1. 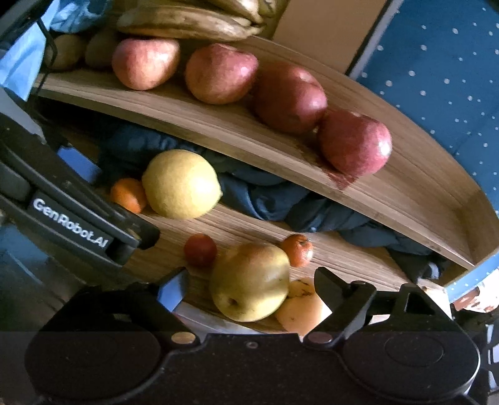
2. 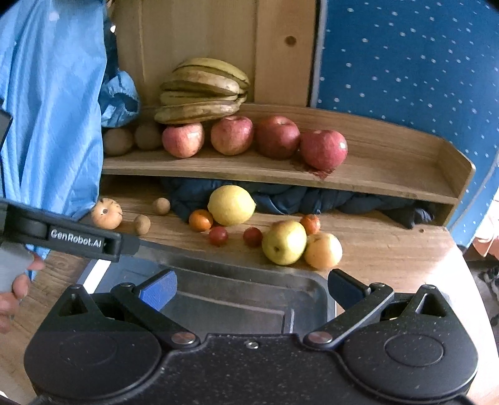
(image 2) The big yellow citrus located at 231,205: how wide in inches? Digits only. 2.3
